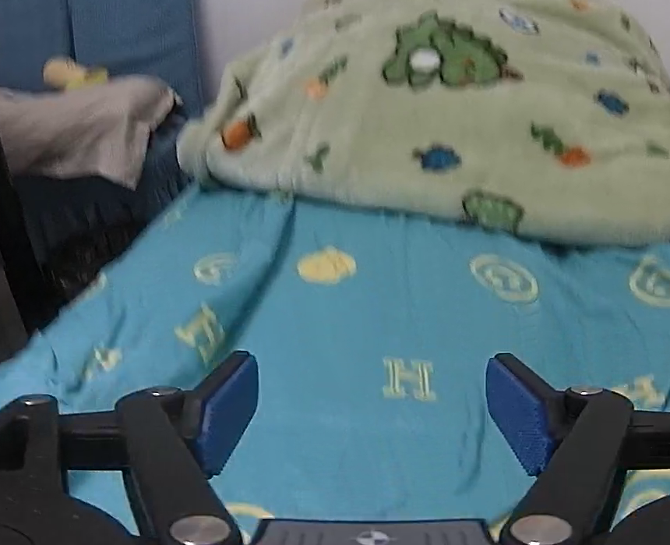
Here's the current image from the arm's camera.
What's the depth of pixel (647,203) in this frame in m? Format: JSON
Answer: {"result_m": 0.561}
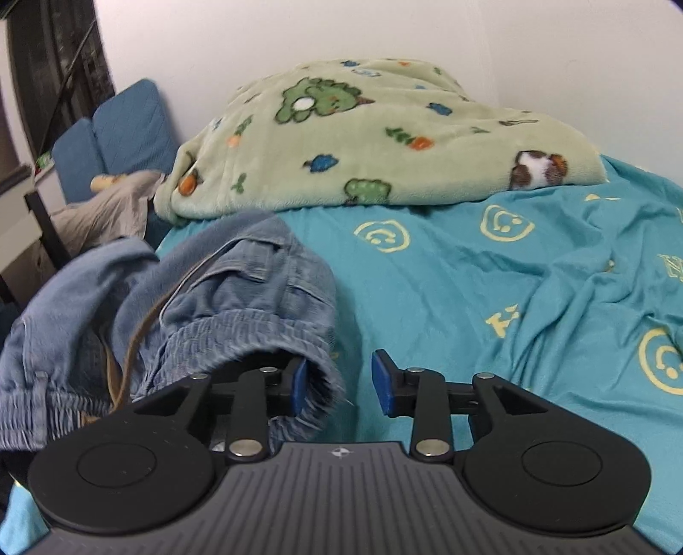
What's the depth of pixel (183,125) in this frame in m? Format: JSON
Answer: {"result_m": 1.009}
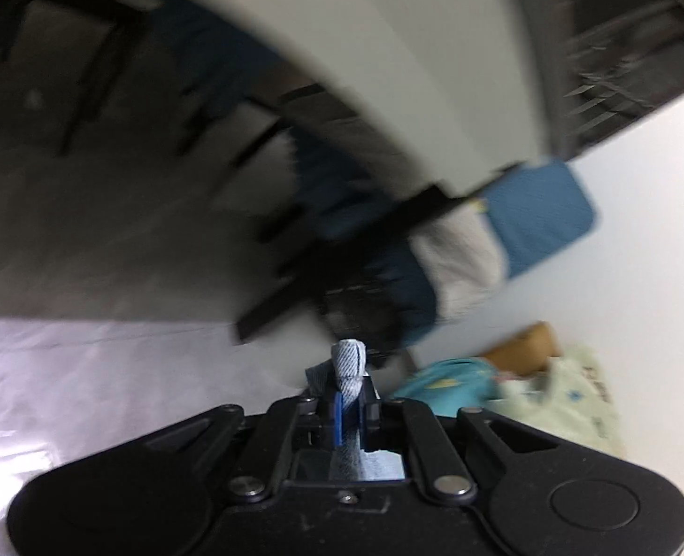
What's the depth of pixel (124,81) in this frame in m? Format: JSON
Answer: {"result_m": 0.807}
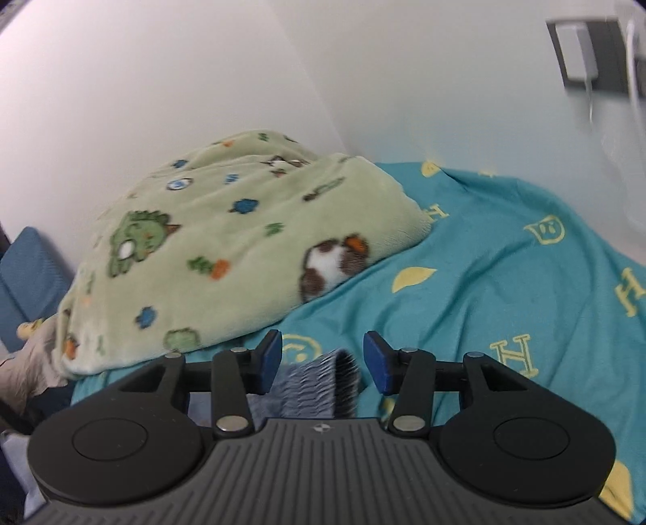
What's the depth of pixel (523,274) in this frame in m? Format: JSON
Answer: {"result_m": 0.265}
